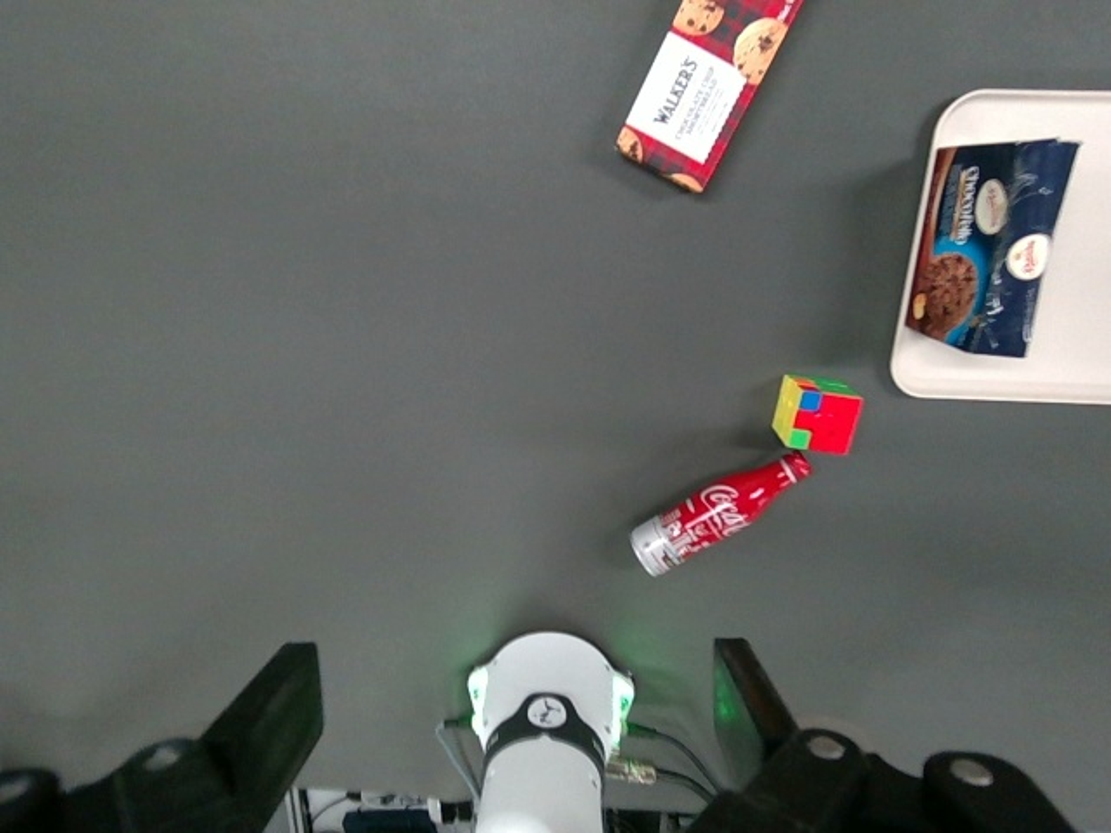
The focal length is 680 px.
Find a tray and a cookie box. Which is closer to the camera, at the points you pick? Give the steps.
Tray: pixel (1059, 375), depth ≈ 61.0 cm
Cookie box: pixel (992, 247), depth ≈ 49.0 cm
Depths: 49.0 < 61.0
Answer: cookie box
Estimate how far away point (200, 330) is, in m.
0.629
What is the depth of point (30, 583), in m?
0.712
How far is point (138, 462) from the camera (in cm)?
67.1
